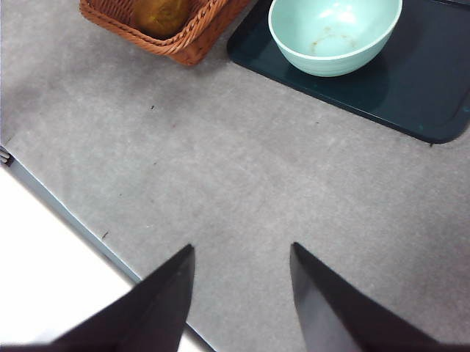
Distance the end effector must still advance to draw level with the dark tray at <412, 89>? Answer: 8.7 inches.
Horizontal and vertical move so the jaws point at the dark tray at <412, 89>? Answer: 6.4 inches to the right, then 1.3 inches up.
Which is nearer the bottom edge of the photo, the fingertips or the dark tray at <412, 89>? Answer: The fingertips.
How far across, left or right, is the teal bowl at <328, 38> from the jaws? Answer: 3.8 inches to the right.
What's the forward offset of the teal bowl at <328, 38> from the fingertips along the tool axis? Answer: 11.5 inches.
